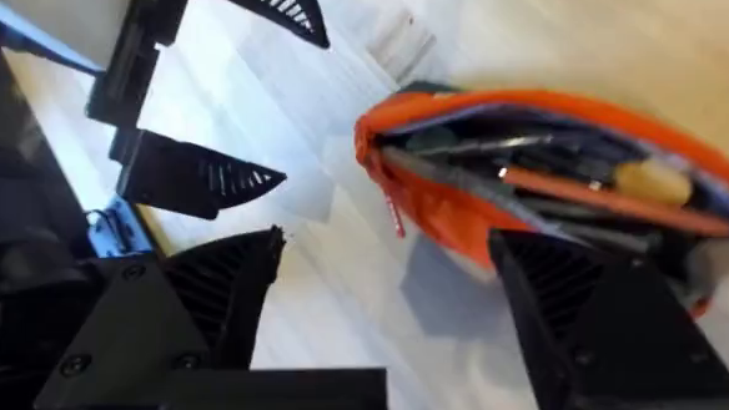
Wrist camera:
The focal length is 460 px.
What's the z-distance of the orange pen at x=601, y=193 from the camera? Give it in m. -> 0.256 meters
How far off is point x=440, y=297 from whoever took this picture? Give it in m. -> 0.337 meters
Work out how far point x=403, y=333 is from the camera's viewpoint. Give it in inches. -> 13.8 inches
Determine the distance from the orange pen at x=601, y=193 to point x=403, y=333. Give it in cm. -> 17.5 centimeters
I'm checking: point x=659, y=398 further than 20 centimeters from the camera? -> No
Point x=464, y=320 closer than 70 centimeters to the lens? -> Yes
